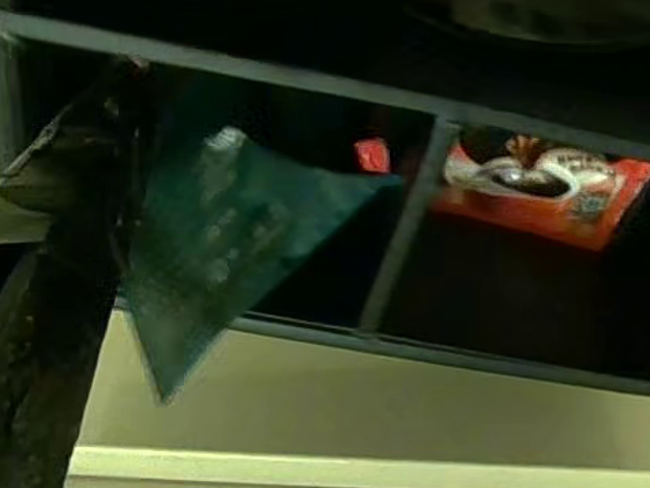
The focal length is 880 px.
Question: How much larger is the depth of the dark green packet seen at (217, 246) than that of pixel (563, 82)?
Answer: 30 millimetres

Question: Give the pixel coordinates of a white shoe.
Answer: white shoe not found

